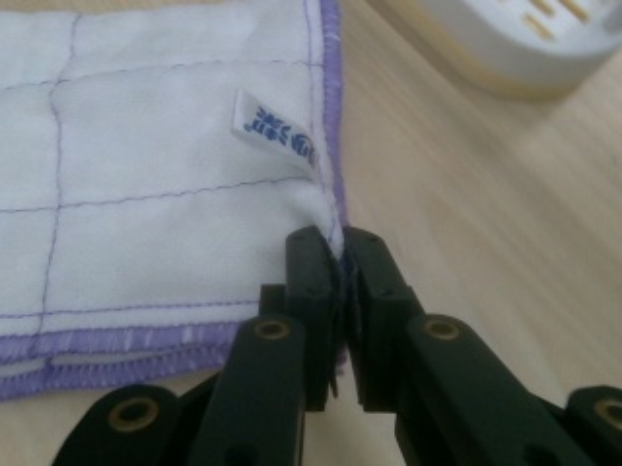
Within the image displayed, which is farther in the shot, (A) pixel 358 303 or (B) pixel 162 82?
(B) pixel 162 82

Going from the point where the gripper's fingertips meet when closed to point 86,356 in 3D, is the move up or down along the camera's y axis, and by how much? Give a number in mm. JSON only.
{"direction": "down", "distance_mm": 23}

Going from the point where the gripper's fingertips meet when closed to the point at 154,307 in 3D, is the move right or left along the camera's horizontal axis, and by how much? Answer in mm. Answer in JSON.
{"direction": "left", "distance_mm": 41}

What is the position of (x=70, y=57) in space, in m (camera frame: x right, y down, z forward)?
(-0.086, -0.063, 0.146)

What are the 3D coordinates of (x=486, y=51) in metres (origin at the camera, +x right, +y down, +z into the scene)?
(0.058, -0.060, 0.141)

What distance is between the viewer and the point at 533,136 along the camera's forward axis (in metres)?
0.16

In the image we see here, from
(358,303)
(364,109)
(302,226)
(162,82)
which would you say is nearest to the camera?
(358,303)

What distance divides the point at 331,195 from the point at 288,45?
0.07 meters

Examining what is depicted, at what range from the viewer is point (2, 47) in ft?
0.49

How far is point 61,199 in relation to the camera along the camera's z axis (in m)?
0.12

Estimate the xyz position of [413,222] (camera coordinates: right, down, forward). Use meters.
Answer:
(0.035, -0.004, 0.146)

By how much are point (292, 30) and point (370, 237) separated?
0.314ft

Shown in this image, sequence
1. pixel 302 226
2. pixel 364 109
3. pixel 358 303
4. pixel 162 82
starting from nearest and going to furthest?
pixel 358 303 < pixel 302 226 < pixel 162 82 < pixel 364 109

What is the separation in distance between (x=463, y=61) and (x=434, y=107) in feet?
0.06

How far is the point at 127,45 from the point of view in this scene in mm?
148

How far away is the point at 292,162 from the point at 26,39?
4.81 inches

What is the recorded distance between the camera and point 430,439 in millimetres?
63

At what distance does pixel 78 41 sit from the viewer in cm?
15.1

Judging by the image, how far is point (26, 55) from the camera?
14.7 centimetres

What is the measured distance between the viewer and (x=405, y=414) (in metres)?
0.07

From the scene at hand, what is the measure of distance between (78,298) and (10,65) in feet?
0.33

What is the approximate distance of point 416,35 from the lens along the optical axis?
0.527 ft

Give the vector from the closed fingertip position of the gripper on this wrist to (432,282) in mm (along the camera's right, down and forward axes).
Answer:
(36, 10, 27)

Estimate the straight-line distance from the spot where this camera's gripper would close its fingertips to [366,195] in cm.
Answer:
4.3

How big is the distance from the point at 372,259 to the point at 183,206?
55mm

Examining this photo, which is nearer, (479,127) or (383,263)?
(383,263)
